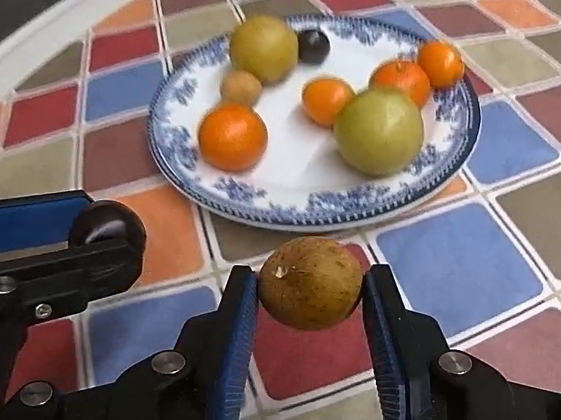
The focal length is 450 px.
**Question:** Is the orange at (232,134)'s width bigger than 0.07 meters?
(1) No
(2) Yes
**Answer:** (1)

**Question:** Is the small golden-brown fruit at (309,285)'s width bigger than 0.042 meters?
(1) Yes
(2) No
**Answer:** (2)

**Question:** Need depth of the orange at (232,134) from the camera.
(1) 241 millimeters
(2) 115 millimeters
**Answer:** (1)

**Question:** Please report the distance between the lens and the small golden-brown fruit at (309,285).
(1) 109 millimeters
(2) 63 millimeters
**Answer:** (1)

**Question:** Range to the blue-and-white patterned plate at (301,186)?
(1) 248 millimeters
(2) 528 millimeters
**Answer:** (1)

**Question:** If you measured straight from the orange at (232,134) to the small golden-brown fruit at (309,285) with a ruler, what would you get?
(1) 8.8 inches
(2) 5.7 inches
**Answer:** (2)

